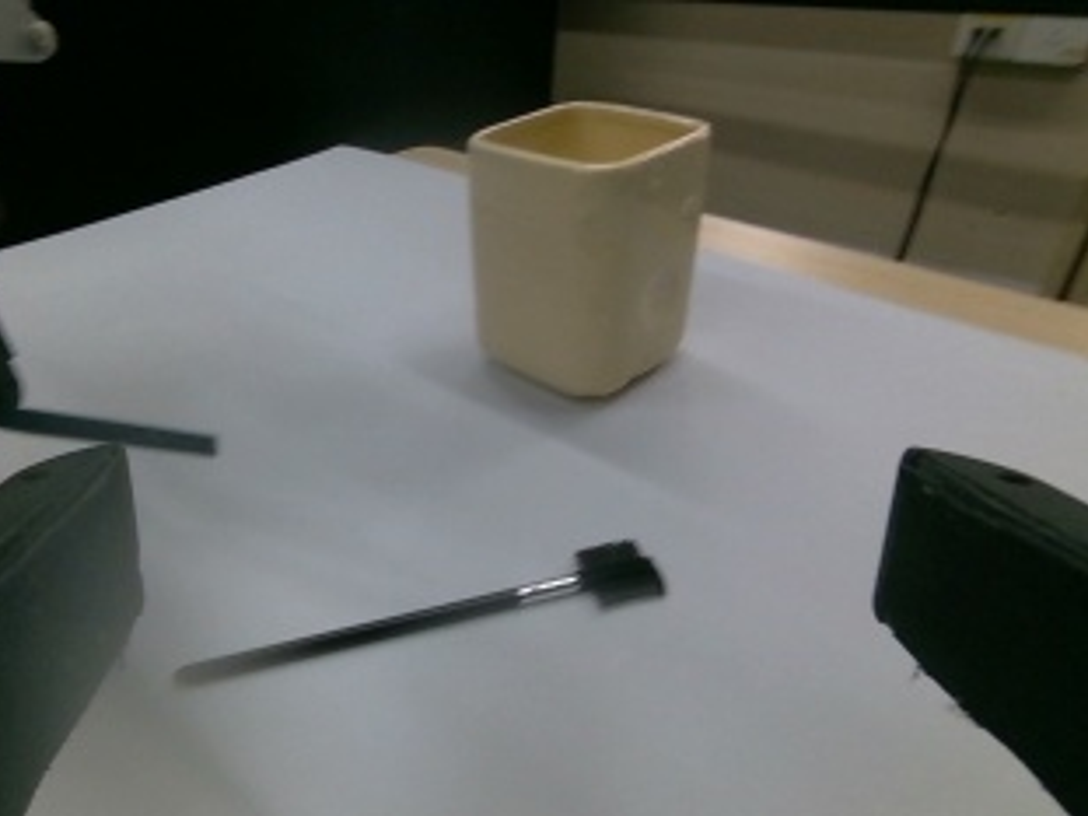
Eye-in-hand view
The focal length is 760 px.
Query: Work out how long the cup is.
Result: 0.140 m.
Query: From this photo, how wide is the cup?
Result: 0.096 m.
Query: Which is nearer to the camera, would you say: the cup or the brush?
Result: The brush.
